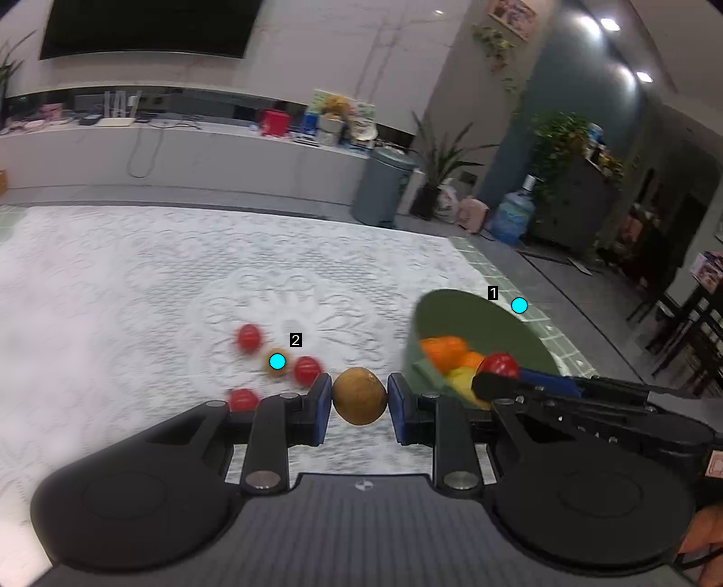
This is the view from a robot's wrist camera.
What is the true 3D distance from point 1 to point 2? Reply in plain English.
Best guess: 0.52 m.
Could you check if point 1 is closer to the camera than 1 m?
yes
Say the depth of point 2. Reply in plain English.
0.31 m.
